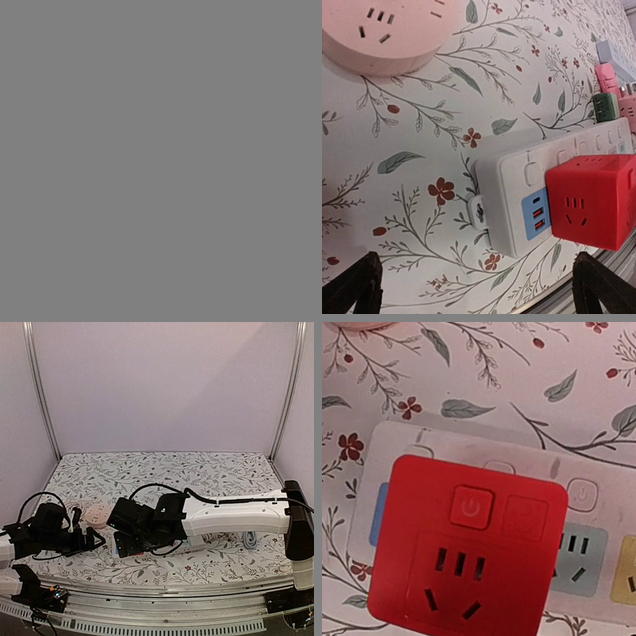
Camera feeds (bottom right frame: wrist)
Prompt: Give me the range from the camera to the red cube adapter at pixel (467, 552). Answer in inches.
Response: 4.3 in

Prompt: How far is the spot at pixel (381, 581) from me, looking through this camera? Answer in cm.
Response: 11.2 cm

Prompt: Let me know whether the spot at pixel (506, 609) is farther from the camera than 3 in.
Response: Yes

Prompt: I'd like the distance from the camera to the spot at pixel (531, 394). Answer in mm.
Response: 205 mm

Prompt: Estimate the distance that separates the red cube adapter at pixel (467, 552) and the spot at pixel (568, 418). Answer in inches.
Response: 4.8 in

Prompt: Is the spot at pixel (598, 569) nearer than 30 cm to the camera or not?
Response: Yes

